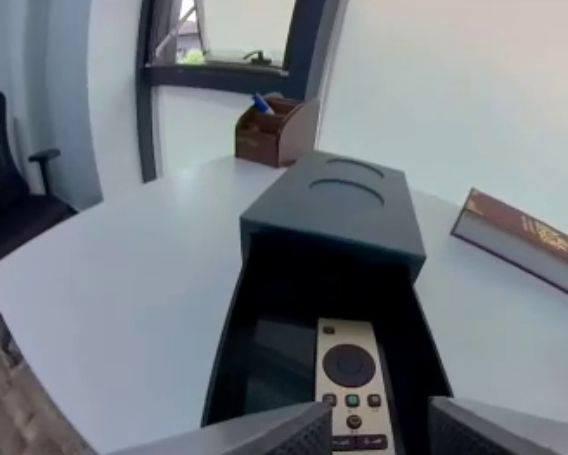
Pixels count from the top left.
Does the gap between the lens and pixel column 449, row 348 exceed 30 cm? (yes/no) No
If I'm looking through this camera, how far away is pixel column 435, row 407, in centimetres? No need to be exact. 7
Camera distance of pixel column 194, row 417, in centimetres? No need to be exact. 14
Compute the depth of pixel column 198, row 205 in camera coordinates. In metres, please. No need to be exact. 0.38
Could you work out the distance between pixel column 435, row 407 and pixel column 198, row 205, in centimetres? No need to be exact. 36
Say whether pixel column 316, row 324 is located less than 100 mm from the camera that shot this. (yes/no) No
